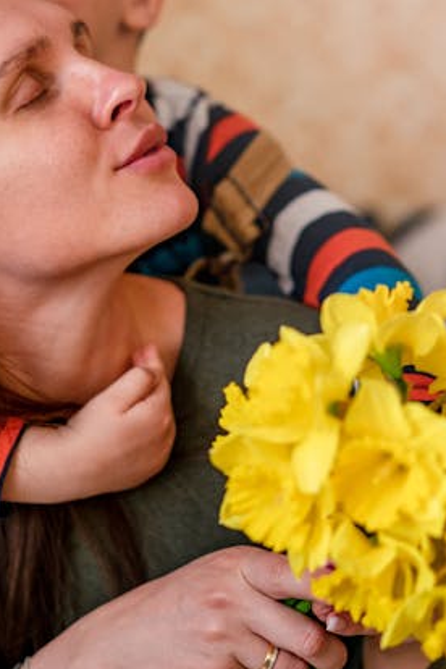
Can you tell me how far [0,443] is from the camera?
2.47 ft

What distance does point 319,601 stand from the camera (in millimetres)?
680

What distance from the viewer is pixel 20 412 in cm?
81

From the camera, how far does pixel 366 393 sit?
1.71ft

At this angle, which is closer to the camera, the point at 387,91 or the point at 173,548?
the point at 173,548

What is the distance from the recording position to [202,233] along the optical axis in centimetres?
100

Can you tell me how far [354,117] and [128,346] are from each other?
1.38ft

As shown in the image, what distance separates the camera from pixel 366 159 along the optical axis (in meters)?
1.19

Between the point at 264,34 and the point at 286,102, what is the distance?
0.28 feet

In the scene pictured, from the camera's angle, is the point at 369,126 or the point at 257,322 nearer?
the point at 257,322

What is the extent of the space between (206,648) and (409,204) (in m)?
0.75

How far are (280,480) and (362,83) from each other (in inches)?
26.6

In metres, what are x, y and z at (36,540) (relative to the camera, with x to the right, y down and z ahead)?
(-0.13, 0.14, 0.82)

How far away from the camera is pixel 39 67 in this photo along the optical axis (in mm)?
742

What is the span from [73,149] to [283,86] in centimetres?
44

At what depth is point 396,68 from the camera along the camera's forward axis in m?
1.13

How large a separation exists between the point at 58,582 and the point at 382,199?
0.64 meters

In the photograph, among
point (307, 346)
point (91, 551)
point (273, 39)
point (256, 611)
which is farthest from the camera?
point (273, 39)

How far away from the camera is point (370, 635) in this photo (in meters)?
0.88

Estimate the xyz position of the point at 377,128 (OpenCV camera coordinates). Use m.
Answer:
(0.16, -0.21, 1.17)

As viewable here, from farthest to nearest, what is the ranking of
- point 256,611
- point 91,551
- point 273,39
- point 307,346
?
1. point 273,39
2. point 91,551
3. point 256,611
4. point 307,346

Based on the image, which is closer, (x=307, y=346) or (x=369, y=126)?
(x=307, y=346)

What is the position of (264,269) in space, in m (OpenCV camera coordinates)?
(0.04, -0.06, 1.03)
